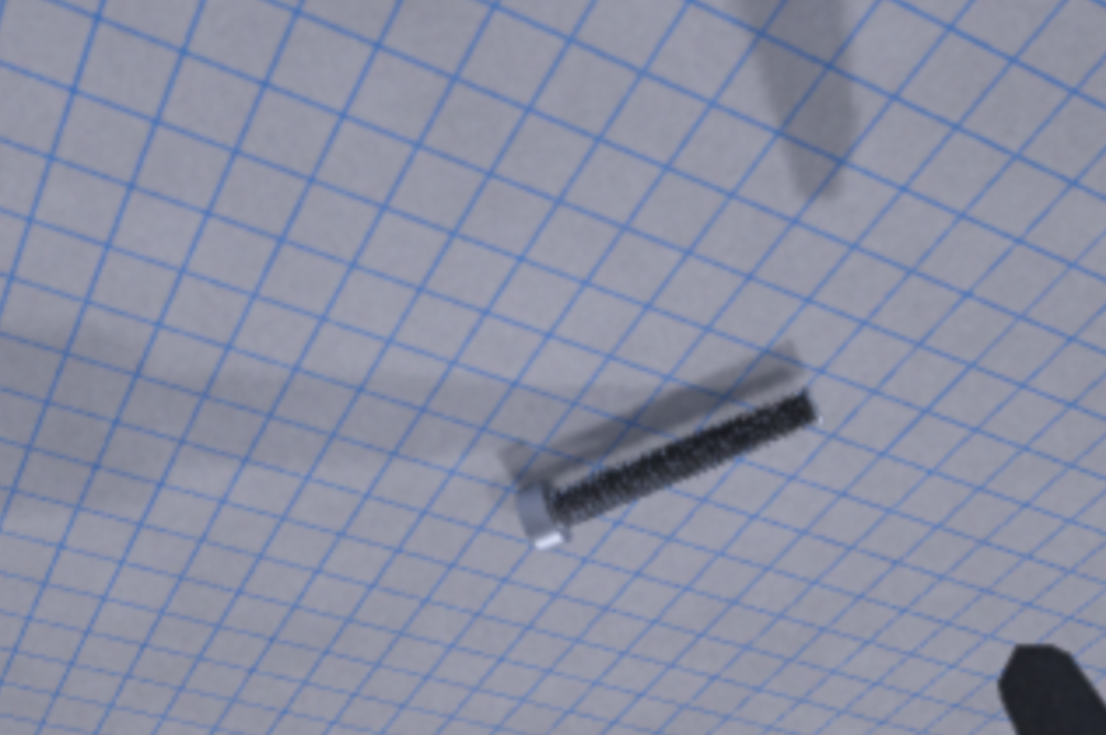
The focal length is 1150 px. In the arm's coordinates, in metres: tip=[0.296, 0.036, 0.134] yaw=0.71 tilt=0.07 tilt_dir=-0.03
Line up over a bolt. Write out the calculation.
Bolt: at (656, 470)
Spot straight below the gripper: (466, 400)
Gap right in the image ≈ 0.025 m
Gap up in the image ≈ -0.007 m
Image right, in the arm's axes = (cos(yaw), sin(yaw)) = (cos(0.71), sin(0.71)) = (0.758, 0.652)
Image up, in the arm's axes = (-sin(yaw), cos(yaw)) = (-0.652, 0.758)
Move = gap right * image right + gap up * image up = 0.025 * (0.758, 0.652) + (-0.007) * (-0.652, 0.758) = (0.024, 0.011) m
New position = tip + move = (0.296, 0.036) + (0.024, 0.011) = (0.320, 0.047) m
Length of the move = sqrt(0.024^2 + 0.011^2) = 0.026 m
Lined up before moving (within 0.02 m)? 0.026 >= 0.02, so no
